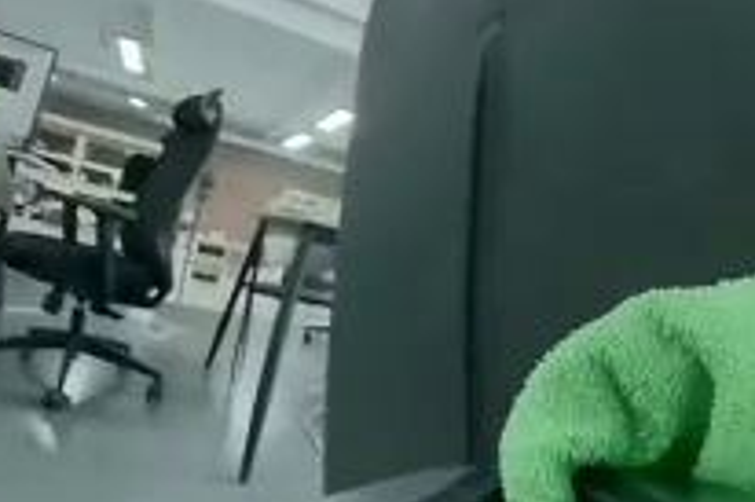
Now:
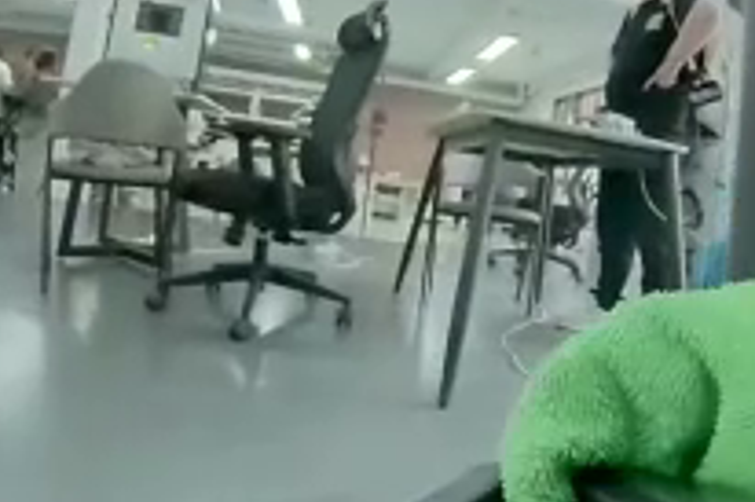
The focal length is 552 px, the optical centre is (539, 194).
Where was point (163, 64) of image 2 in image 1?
[0, 121]
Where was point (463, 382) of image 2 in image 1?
[264, 460]
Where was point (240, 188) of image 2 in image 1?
[62, 258]
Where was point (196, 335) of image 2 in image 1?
[8, 399]
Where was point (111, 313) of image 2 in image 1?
out of view
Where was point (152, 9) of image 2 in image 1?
out of view
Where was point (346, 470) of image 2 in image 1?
out of view
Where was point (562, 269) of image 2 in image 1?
hidden
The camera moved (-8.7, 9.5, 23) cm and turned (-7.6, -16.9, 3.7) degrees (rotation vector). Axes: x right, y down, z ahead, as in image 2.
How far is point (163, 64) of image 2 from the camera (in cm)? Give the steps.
Match in image 1: (0, 121)
Lens distortion: too large to triangulate
Depth: about 208.9 cm
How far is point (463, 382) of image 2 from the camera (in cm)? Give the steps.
Match in image 1: (264, 460)
Lens distortion: too large to triangulate
Depth: about 152.0 cm
